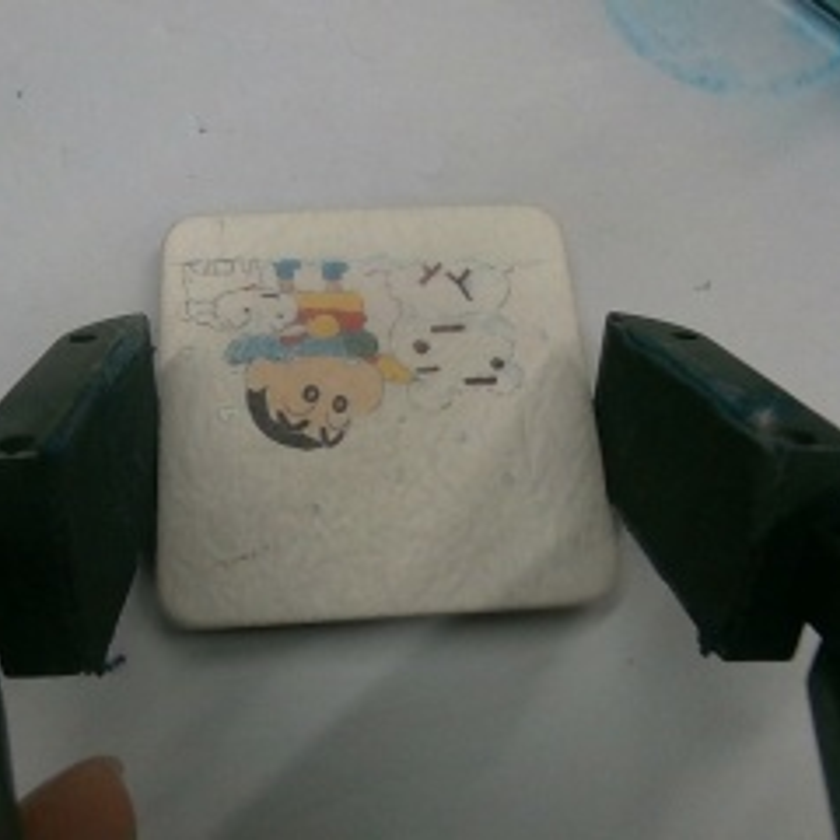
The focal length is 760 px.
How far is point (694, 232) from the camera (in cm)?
11.8
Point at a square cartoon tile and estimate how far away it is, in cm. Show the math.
Pixel: (383, 467)
Edge pixels: (163, 423), (590, 407)
Apparent span = sqrt((590 - 163)^2 + (423 - 407)^2) = 427 px
Actual span ≈ 5.5 cm
Depth = focal length * actual span / apparent span = 760 * 5.5 / 427 = 9.8 cm
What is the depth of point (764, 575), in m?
0.073
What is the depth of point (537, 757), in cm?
9.5
